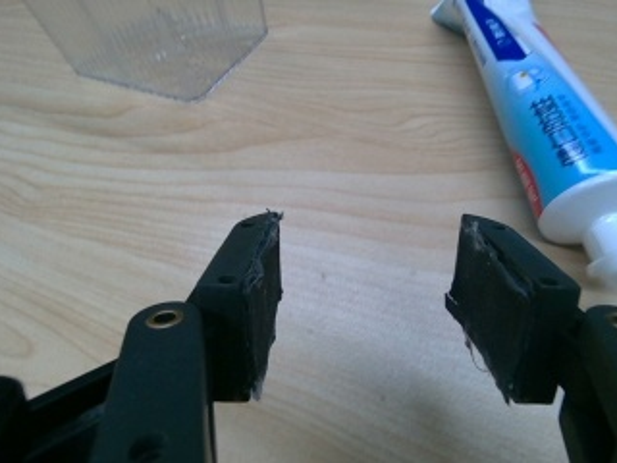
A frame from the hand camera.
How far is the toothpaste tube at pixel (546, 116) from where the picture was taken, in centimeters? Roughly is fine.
14 cm.

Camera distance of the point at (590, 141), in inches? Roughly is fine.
5 in.

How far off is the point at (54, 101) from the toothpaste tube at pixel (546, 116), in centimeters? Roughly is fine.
26 cm.

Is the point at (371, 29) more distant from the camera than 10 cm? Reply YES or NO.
YES.

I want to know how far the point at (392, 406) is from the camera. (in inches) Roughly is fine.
5 in.

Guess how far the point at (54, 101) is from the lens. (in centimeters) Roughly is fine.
25 cm.

